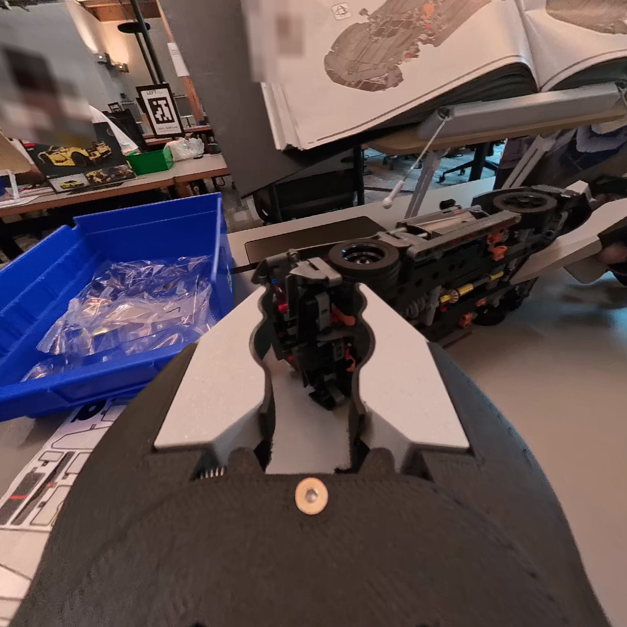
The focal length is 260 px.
checking depth order, the spot at pixel 623,589 or the spot at pixel 518,333 nearer the camera?
(A) the spot at pixel 518,333
(B) the spot at pixel 623,589
B

How far away from the viewer does the spot at pixel 252,354 sit?
(A) 31 mm
(B) 52 mm
(C) 87 mm
C

Where along the depth axis is the spot at pixel 582,139, counting from the camera?
(A) 226 mm
(B) 51 mm
(C) 108 mm
(D) 474 mm
D

How far back from the lens is the spot at pixel 520,127?
(A) 576 mm
(B) 268 mm
(C) 124 mm
B

